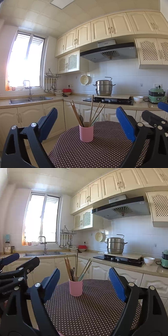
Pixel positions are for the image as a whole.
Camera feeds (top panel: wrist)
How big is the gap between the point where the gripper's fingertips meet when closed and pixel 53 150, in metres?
0.373

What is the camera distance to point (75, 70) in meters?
1.618

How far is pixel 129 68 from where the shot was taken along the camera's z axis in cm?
126.5

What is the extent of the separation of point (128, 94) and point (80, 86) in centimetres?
110.6

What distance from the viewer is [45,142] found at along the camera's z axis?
100.7cm

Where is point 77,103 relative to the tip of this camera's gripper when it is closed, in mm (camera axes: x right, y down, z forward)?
(-99, 261, 1093)

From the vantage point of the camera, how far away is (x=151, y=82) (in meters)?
1.012

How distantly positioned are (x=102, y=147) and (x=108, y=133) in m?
0.150

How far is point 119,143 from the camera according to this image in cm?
32.6

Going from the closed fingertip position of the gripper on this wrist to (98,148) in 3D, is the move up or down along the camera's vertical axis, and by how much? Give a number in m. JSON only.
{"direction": "down", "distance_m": 0.296}

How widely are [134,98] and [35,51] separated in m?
2.237

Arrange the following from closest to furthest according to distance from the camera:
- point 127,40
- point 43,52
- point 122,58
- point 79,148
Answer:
point 79,148 < point 127,40 < point 122,58 < point 43,52

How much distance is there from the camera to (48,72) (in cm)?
179.5

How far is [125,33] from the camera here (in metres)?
0.898

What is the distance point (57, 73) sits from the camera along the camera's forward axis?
1.995m

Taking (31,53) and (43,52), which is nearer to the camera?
(31,53)

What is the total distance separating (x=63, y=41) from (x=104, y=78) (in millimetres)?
1357

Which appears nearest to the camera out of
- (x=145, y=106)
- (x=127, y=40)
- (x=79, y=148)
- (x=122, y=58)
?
(x=79, y=148)

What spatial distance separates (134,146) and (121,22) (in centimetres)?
148.2

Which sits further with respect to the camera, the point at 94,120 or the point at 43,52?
the point at 43,52

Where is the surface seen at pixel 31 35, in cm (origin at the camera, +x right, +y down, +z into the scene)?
(-131.0, -121.2, 137.5)

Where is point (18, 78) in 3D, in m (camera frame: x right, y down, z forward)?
(-1.377, -0.131, 1.250)

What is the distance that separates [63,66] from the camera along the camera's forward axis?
186.0 cm

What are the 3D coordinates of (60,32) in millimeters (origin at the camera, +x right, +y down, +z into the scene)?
(-596, -1328, 1654)

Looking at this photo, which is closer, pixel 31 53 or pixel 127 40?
pixel 127 40

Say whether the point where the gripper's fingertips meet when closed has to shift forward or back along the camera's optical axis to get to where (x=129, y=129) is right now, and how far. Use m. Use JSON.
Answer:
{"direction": "back", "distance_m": 0.065}

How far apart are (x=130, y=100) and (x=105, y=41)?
1027mm
